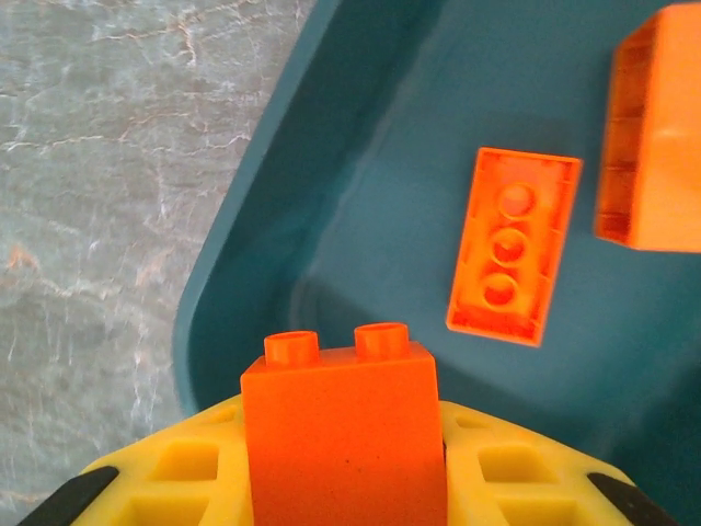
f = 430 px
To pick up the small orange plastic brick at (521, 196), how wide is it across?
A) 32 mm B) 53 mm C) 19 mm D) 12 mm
A
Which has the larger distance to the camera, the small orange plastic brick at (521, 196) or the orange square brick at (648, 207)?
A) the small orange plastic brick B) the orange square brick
A
